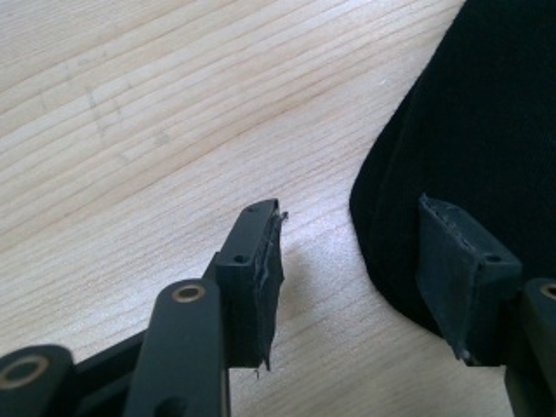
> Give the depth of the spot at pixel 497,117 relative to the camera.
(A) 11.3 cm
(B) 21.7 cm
A
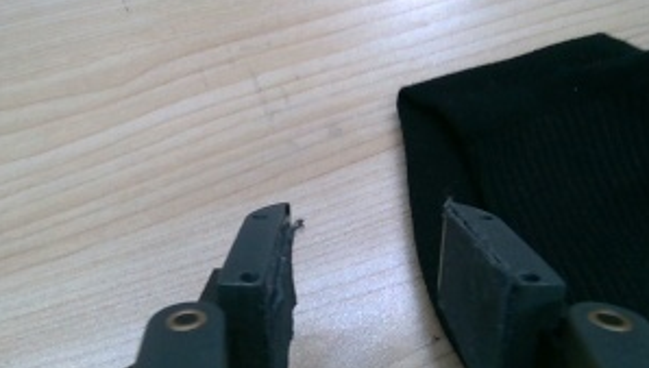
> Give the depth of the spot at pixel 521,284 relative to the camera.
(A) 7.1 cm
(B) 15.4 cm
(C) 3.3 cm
A
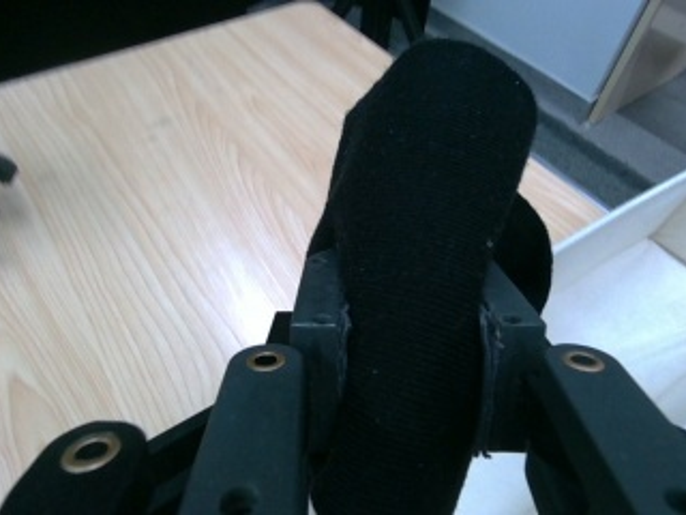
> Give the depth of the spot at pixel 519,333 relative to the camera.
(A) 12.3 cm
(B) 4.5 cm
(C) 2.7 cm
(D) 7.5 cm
D
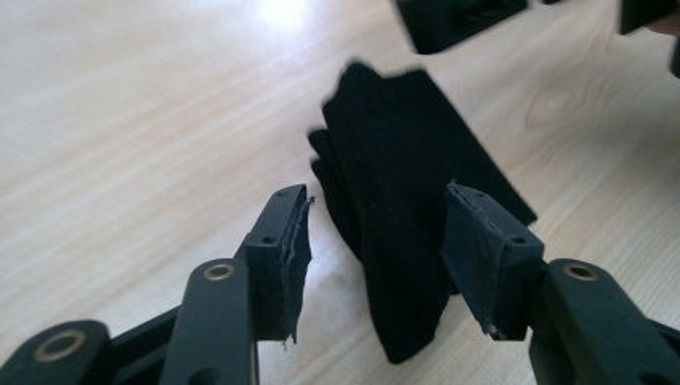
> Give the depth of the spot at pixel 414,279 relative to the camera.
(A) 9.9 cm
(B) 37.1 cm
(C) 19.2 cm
A
